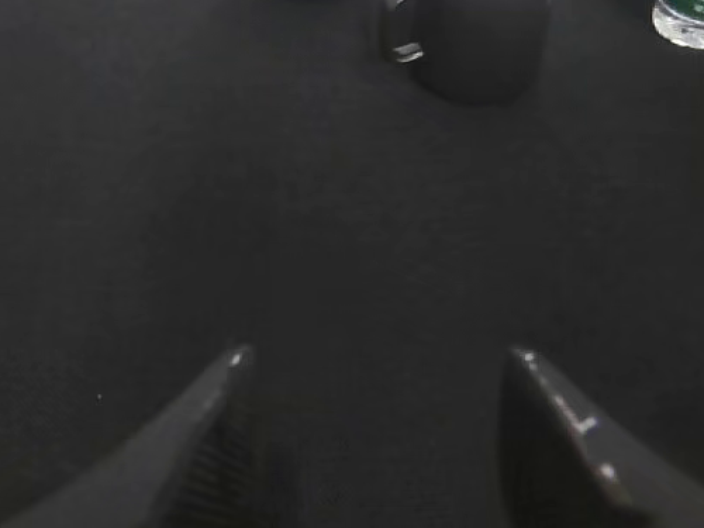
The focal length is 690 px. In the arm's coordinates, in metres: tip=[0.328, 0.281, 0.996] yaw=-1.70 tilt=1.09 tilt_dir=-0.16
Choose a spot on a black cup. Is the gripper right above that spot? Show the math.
Black cup: pixel (472, 49)
Where the gripper would land: below the image
Offset right in the image ≈ 0.073 m
Offset up in the image ≈ 0.319 m
Image right, in the arm's axes = (cos(yaw), sin(yaw)) = (cos(-1.70), sin(-1.70)) = (-0.129, -0.992)
Image up, in the arm's axes = (-sin(yaw), cos(yaw)) = (0.992, -0.129)
Move = offset right × image right + offset up × image up = 0.073 × (-0.129, -0.992) + 0.319 × (0.992, -0.129) = (0.307, -0.114) m
New position = tip + move = (0.328, 0.281) + (0.307, -0.114) = (0.635, 0.167) m
Length of the move = √(0.307² + (-0.114)²) = 0.327 m
Lined up (within 0.02 m)? 0.327 ≥ 0.02, so no
